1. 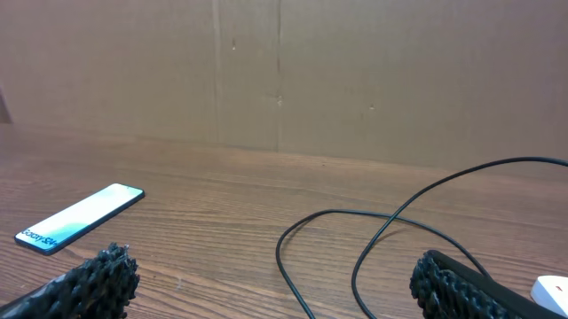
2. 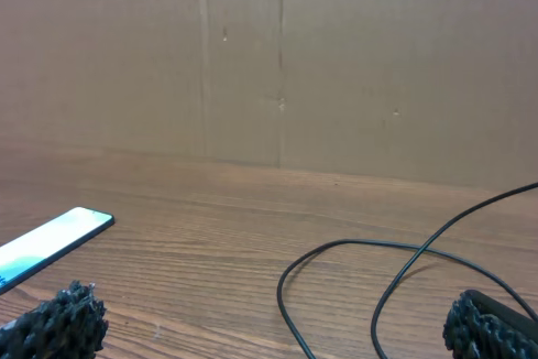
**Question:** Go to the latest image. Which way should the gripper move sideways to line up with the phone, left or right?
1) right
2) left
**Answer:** 2) left

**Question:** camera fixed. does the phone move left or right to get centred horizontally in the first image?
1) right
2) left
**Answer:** 1) right

